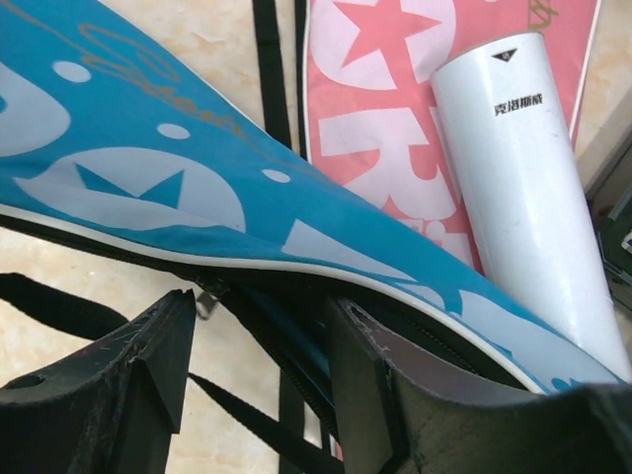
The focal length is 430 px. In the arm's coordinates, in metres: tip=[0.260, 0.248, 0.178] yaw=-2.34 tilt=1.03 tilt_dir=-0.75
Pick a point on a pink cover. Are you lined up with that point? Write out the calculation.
Pink cover: pixel (381, 41)
Going straight down, the gripper lands at: (256, 299)
Error right in the image ~ 0.082 m
Error up in the image ~ 0.181 m
Image right, in the arm's axes = (cos(yaw), sin(yaw)) = (cos(-2.34), sin(-2.34)) = (-0.696, -0.718)
Image up, in the arm's axes = (-sin(yaw), cos(yaw)) = (0.718, -0.696)
Move = error right * image right + error up * image up = 0.082 * (-0.696, -0.718) + 0.181 * (0.718, -0.696) = (0.073, -0.185) m
Goal = tip + move = (0.260, 0.248) + (0.073, -0.185) = (0.333, 0.063) m
Distance to move = sqrt(0.073**2 + (-0.185)**2) = 0.199 m
Lined up (within 0.02 m)? 0.199 >= 0.02, so no
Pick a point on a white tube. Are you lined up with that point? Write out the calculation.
White tube: pixel (503, 123)
Going straight down, the gripper lands at: (256, 299)
Error right in the image ~ 0.137 m
Error up in the image ~ 0.101 m
Image right, in the arm's axes = (cos(yaw), sin(yaw)) = (cos(-2.34), sin(-2.34)) = (-0.696, -0.718)
Image up, in the arm's axes = (-sin(yaw), cos(yaw)) = (0.718, -0.696)
Move = error right * image right + error up * image up = 0.137 * (-0.696, -0.718) + 0.101 * (0.718, -0.696) = (-0.023, -0.169) m
Goal = tip + move = (0.260, 0.248) + (-0.023, -0.169) = (0.237, 0.079) m
Distance to move = sqrt((-0.023)**2 + (-0.169)**2) = 0.171 m
Lined up (within 0.02 m)? 0.171 >= 0.02, so no
